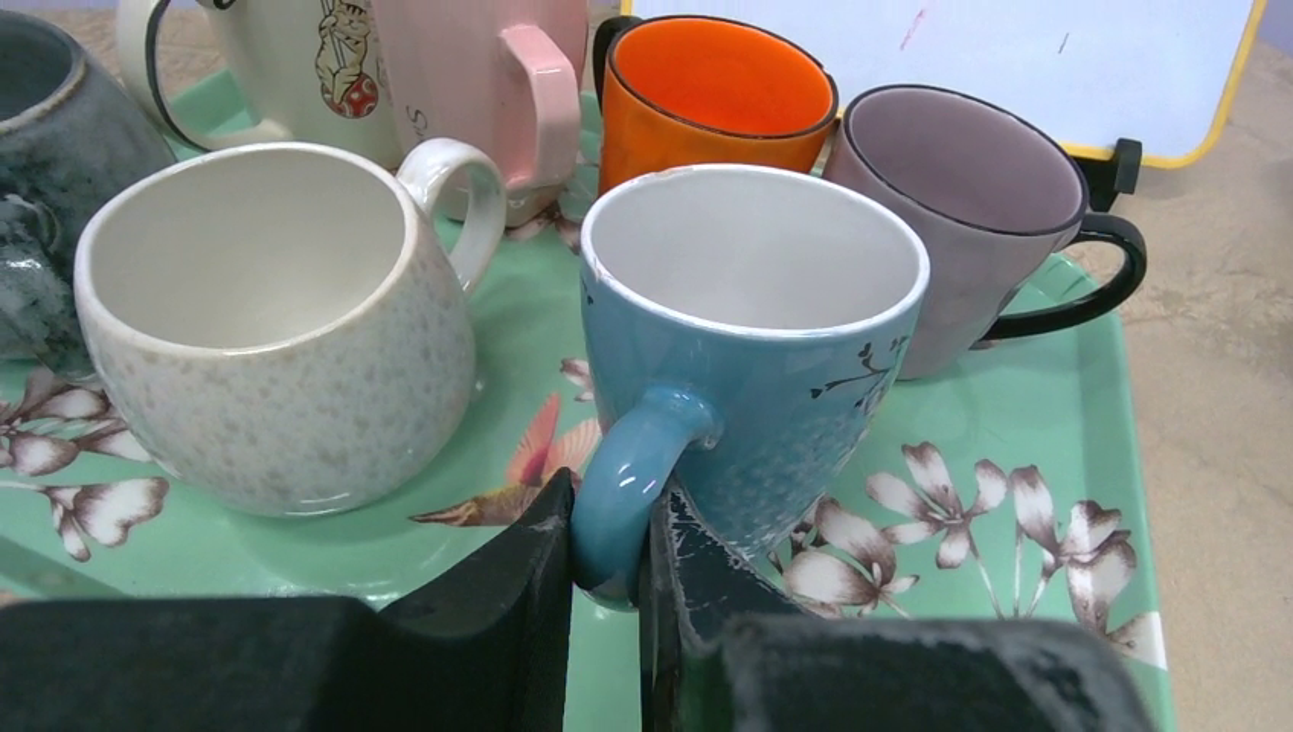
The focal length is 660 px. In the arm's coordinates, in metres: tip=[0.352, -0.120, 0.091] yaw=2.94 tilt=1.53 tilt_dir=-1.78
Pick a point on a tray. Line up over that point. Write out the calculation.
Tray: pixel (1025, 410)
Going straight down, the gripper lands at: (621, 482)
Offset right in the image ≈ 0.176 m
Offset up in the image ≈ 0.090 m
Image right, in the arm's axes = (cos(yaw), sin(yaw)) = (cos(2.94), sin(2.94)) = (-0.980, 0.200)
Image up, in the arm's axes = (-sin(yaw), cos(yaw)) = (-0.200, -0.980)
Move = offset right × image right + offset up × image up = 0.176 × (-0.980, 0.200) + 0.090 × (-0.200, -0.980) = (-0.190, -0.053) m
Goal = tip + move = (0.352, -0.120) + (-0.190, -0.053) = (0.162, -0.173) m
Distance to move = √((-0.190)² + (-0.053)²) = 0.197 m
Lined up before the move (within 0.02 m)? 0.197 ≥ 0.02, so no
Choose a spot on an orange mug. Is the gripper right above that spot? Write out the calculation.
Orange mug: pixel (715, 95)
Going straight down, the gripper lands at: (621, 482)
Offset right in the image ≈ 0.036 m
Offset up in the image ≈ 0.200 m
Image right, in the arm's axes = (cos(yaw), sin(yaw)) = (cos(2.94), sin(2.94)) = (-0.980, 0.200)
Image up, in the arm's axes = (-sin(yaw), cos(yaw)) = (-0.200, -0.980)
Move = offset right × image right + offset up × image up = 0.036 × (-0.980, 0.200) + 0.200 × (-0.200, -0.980) = (-0.075, -0.189) m
Goal = tip + move = (0.352, -0.120) + (-0.075, -0.189) = (0.277, -0.309) m
Distance to move = √((-0.075)² + (-0.189)²) = 0.203 m
Lined up (within 0.02 m)? 0.203 ≥ 0.02, so no
